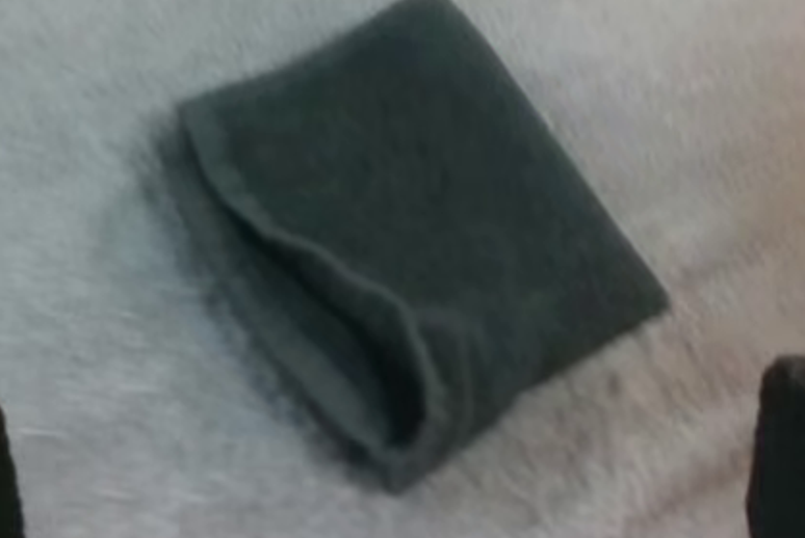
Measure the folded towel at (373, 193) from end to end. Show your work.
Actual size ≈ 13.0 cm
Edge pixels: (286, 65), (515, 399)
Size in pixels = √((515 − 286)² + (399 − 65)²) = 405 px
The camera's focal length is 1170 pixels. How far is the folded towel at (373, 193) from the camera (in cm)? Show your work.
Depth = focal length × actual size ÷ size in pixels = 1170 × 13.0 ÷ 405 = 37.6 cm
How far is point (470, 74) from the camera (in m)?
0.409
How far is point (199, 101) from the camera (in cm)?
36.5
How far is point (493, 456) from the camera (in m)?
0.365
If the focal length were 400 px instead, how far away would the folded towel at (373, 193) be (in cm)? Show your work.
Depth = focal length × actual size ÷ size in pixels = 400 × 13.0 ÷ 405 = 12.8 cm
